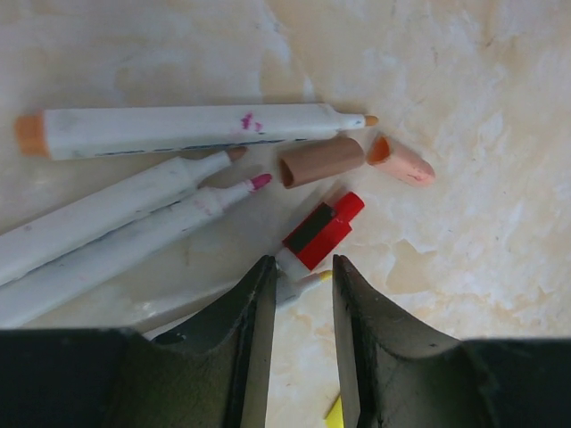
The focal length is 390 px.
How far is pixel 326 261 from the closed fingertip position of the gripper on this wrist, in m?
0.020

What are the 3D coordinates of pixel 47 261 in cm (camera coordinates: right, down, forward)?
(-6.5, 1.3, 10.9)

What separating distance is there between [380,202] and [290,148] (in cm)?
5.3

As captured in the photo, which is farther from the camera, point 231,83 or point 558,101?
point 558,101

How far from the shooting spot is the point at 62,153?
0.329ft

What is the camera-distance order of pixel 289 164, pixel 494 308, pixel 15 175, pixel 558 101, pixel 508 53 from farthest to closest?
1. pixel 494 308
2. pixel 558 101
3. pixel 508 53
4. pixel 289 164
5. pixel 15 175

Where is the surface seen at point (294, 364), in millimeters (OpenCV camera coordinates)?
(5, 71, 181)

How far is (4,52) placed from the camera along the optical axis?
0.315ft

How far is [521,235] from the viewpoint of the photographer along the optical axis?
0.227 meters

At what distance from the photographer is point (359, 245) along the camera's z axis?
0.562 ft

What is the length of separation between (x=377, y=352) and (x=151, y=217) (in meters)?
0.083

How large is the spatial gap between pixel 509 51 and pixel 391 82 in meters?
0.068

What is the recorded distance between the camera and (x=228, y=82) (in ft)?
0.398

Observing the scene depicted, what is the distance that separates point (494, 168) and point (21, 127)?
19.7 cm

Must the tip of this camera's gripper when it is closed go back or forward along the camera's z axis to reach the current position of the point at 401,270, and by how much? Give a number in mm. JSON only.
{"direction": "forward", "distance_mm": 40}

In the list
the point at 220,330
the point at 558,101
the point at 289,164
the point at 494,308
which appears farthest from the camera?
the point at 494,308

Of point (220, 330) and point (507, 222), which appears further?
point (507, 222)

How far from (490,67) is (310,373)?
165 mm

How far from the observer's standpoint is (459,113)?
0.168m

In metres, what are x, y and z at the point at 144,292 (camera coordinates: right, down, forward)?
(-0.049, 0.027, 0.135)

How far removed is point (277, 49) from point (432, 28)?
66mm

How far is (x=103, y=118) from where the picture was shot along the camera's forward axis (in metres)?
0.103

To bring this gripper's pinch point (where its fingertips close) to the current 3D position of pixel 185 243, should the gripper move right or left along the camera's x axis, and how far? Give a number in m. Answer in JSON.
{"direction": "left", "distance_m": 0.041}

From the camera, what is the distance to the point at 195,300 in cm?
14.5

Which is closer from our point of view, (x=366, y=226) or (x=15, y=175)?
(x=15, y=175)

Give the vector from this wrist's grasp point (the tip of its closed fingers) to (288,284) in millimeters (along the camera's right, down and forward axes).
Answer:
(-5, 9, 7)

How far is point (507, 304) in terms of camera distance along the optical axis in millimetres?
250
